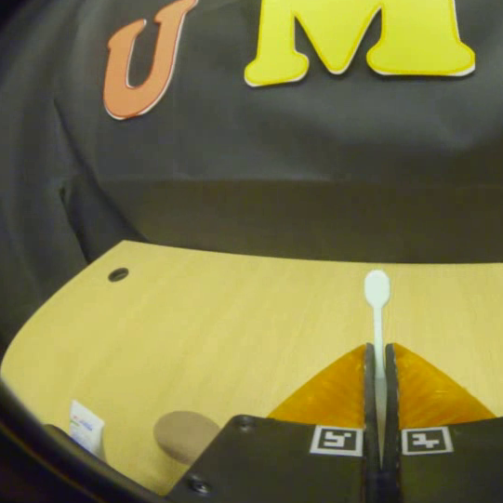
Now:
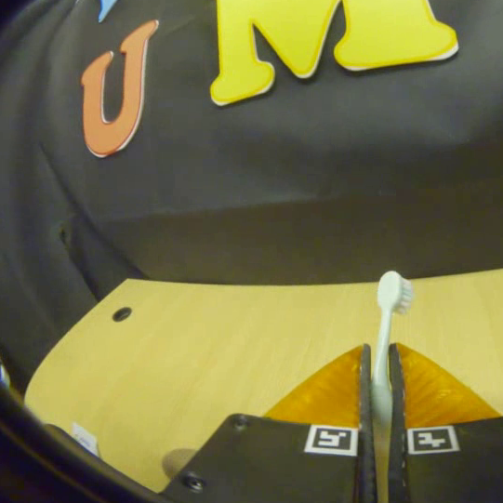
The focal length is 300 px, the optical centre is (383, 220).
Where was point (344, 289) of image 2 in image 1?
[338, 268]
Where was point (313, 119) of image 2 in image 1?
[338, 112]
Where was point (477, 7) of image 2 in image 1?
[499, 32]
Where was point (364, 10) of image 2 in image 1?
[400, 21]
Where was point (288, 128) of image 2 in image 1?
[313, 117]
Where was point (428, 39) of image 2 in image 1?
[450, 56]
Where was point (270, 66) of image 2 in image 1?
[305, 58]
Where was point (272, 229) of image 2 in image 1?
[281, 205]
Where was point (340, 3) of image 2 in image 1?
[379, 11]
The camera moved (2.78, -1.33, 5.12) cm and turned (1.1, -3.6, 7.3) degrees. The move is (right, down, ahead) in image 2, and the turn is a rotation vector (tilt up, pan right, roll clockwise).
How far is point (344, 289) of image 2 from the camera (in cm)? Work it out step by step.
In image 1: (338, 268)
Lens distortion: too large to triangulate
Depth ≈ 46.1 cm
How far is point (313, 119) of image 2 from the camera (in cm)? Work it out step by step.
In image 1: (338, 112)
Lens distortion: too large to triangulate
Depth ≈ 35.1 cm
